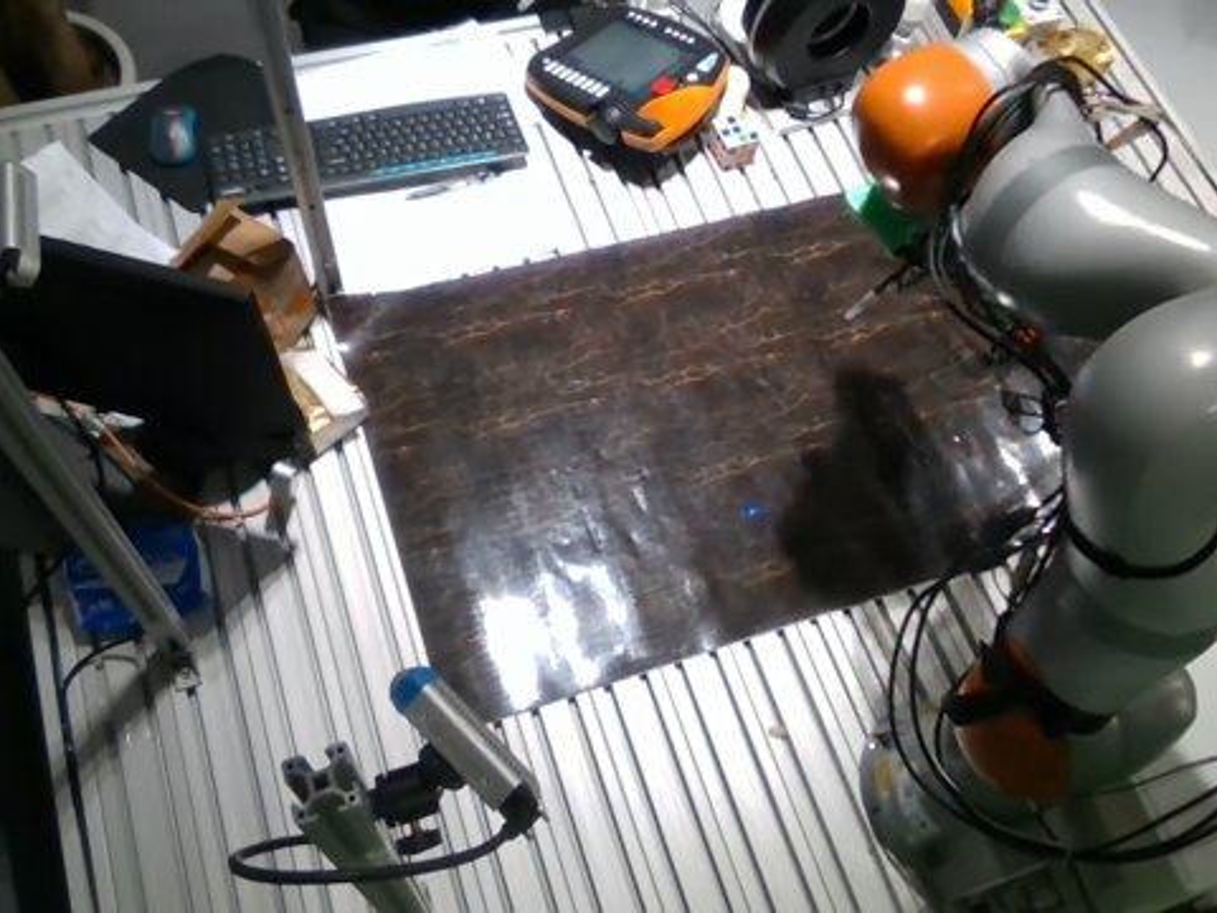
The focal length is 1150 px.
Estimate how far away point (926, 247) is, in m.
1.247
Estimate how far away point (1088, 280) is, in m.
0.826
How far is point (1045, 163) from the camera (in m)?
0.859
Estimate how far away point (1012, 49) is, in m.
0.987
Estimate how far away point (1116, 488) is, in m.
0.738
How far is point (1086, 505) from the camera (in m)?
0.790
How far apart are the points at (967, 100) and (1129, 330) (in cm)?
31.8
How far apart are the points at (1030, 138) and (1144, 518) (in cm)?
31.9
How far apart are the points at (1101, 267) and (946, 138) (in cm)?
20.7
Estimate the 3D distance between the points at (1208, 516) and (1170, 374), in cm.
10.9
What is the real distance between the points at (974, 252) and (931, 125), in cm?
13.0
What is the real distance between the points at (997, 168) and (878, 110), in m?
0.139
